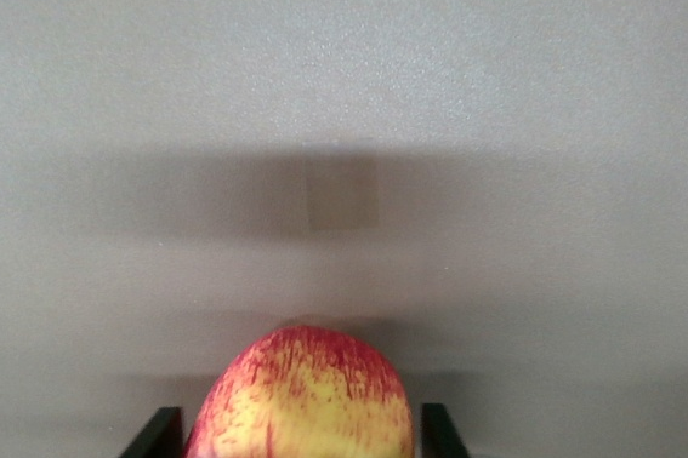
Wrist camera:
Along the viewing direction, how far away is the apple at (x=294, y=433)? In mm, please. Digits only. 110
